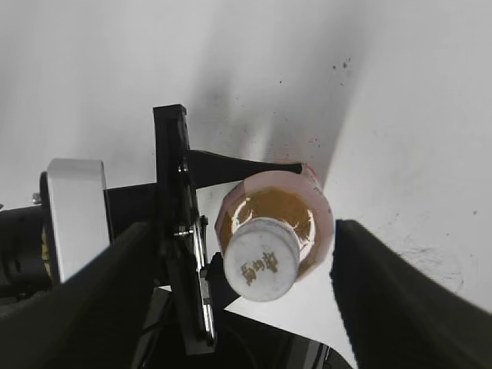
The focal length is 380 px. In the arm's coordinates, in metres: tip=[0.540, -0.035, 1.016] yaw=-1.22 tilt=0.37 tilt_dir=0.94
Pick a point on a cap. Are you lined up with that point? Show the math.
Cap: pixel (260, 258)
Spot straight below the gripper: (259, 223)
Offset right in the picture ≈ 0.002 m
Offset up in the picture ≈ -0.012 m
Picture right, in the arm's axes = (cos(yaw), sin(yaw)) = (cos(-1.22), sin(-1.22)) = (0.344, -0.939)
Picture up, in the arm's axes = (-sin(yaw), cos(yaw)) = (0.939, 0.344)
Move = offset right × picture right + offset up × picture up = 0.002 × (0.344, -0.939) + (-0.012) × (0.939, 0.344) = (-0.011, -0.006) m
New position = tip + move = (0.540, -0.035) + (-0.011, -0.006) = (0.529, -0.041) m
Distance to move = √((-0.011)² + (-0.006)²) = 0.013 m
Lined up (within 0.02 m)? 0.013 < 0.02, so yes
